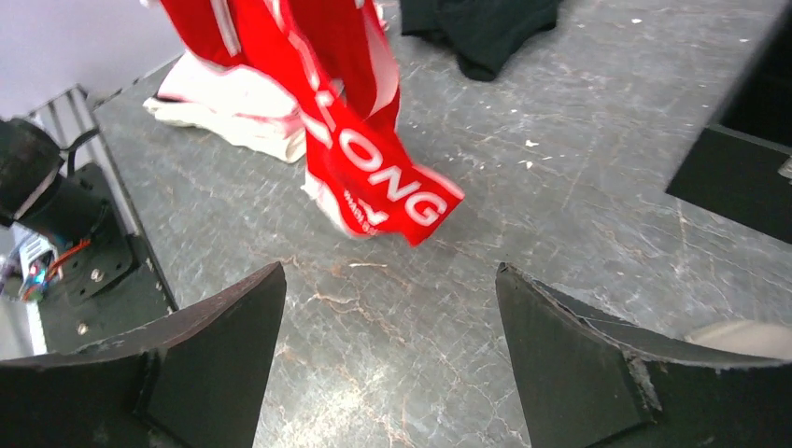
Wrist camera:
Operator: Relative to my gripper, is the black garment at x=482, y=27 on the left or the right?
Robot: Right.
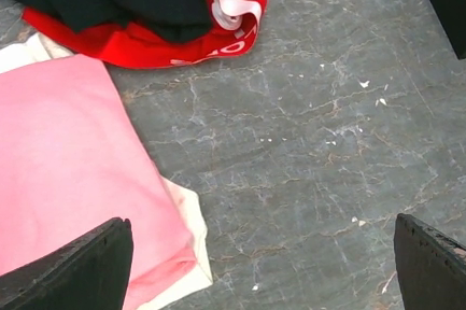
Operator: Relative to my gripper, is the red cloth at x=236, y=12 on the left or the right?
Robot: Left.
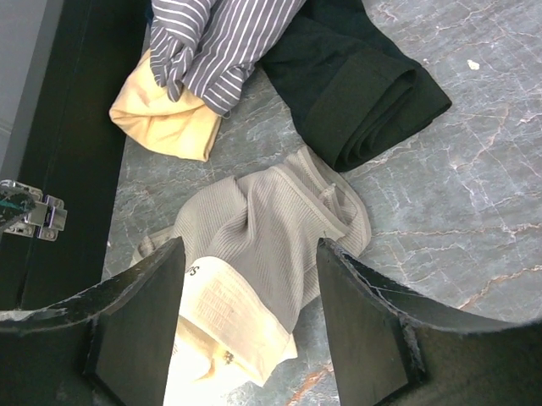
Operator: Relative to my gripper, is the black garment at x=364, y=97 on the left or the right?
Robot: Right.
